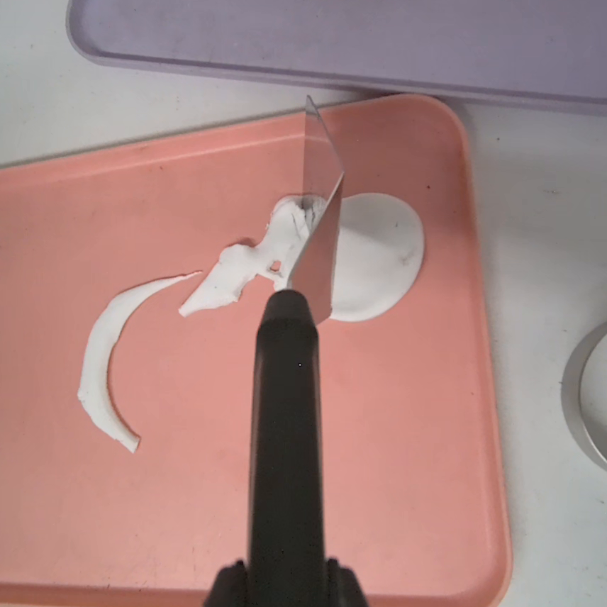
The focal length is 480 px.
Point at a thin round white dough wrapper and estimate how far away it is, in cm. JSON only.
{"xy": [379, 260], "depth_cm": 27.9}
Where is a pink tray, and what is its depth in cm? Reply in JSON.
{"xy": [42, 517], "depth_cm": 31.1}
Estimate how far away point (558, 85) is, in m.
0.270
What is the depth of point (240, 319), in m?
0.294
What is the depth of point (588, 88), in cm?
26.6
